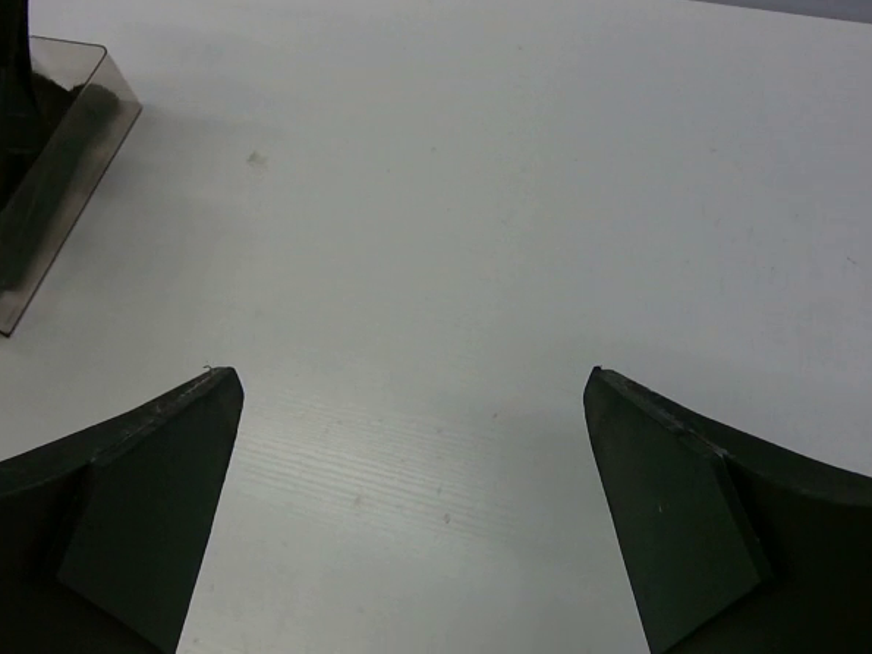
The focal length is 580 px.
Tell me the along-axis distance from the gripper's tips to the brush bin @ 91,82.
12.7 inches.
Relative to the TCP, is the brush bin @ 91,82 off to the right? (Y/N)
N
